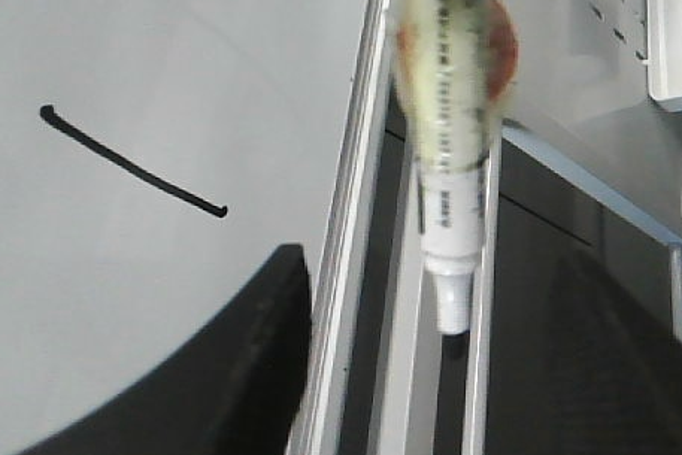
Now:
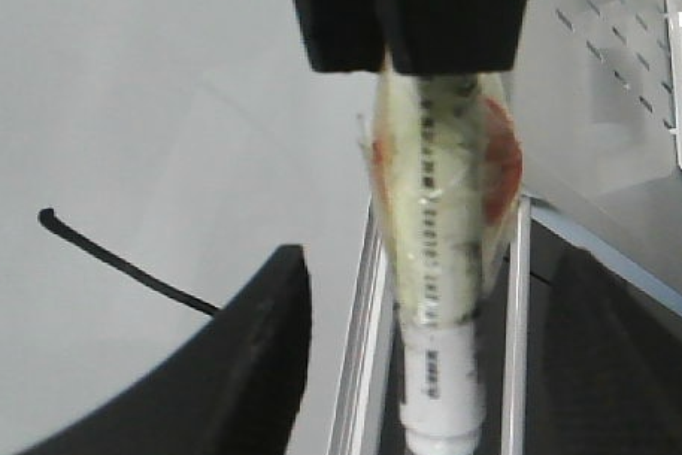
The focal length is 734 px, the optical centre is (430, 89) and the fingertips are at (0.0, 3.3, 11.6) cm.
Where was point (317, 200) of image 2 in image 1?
[298, 121]
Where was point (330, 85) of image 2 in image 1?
[312, 15]
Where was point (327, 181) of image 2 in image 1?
[308, 103]
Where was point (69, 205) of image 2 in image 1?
[67, 105]
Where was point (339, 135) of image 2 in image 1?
[320, 61]
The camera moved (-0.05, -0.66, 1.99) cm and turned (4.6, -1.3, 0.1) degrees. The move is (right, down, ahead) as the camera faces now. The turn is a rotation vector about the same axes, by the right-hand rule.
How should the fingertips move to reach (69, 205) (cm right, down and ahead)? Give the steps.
Match in image 1: (67, 105)
Lens distortion: too large to triangulate
Depth by eye ≈ 25.6 cm
Right of the camera = (x - centre x) * depth / focal length = (69 - 430) * 25.6 / 734 = -12.6 cm
Down from the camera = (y - centre y) * depth / focal length = (205 - 89) * 25.6 / 734 = 4.0 cm
Offset = (right, down, depth) - fingertips = (-12.6, 4.0, 25.6) - (0.0, 3.3, 11.6) = (-12.6, 0.7, 14.0) cm
If I closed now, would that point be between the fingertips? no
